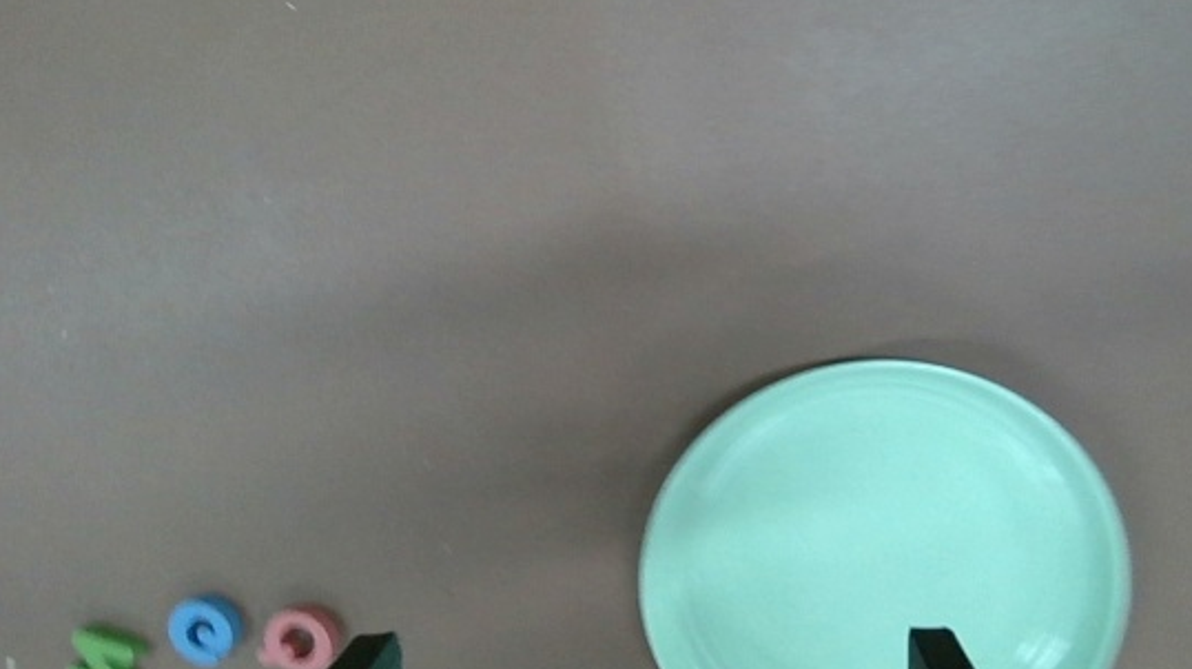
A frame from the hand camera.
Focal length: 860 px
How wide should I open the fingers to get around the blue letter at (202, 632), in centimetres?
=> Looks like 3.5 cm.
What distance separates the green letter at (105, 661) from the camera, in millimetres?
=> It's roughly 410 mm from the lens.
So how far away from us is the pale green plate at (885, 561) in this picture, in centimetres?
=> 37.4 cm or so.
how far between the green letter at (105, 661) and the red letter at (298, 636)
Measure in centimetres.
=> It comes to 9.5 cm.
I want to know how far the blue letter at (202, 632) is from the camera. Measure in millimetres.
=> About 405 mm from the camera.
